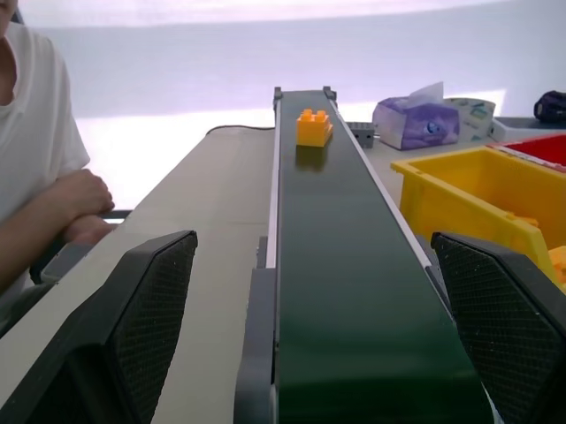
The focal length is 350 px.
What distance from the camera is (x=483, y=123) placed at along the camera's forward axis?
605mm

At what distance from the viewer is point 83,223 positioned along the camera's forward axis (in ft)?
1.897

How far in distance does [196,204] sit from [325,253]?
0.264m

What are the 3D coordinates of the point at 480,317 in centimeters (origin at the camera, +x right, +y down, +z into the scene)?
(4.6, 2.4, 8.0)

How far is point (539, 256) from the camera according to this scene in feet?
0.684

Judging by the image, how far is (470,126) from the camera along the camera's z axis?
1.979ft

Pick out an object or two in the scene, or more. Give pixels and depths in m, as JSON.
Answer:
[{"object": "block", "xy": [313, 129], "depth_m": 0.373}]

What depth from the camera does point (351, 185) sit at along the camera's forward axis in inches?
11.31

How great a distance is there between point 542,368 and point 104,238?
15.08 inches

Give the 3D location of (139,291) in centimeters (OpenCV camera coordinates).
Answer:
(-2.8, 1.5, 6.7)

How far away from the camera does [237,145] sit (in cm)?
63.1

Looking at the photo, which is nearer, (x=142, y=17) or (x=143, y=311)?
(x=143, y=311)

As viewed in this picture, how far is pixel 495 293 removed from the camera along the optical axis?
7.4 centimetres

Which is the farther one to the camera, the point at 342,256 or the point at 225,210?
the point at 225,210

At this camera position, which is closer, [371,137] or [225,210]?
[225,210]

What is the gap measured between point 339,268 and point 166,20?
0.840 meters

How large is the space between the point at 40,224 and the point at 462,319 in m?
0.627

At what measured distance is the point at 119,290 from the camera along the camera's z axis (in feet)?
0.217
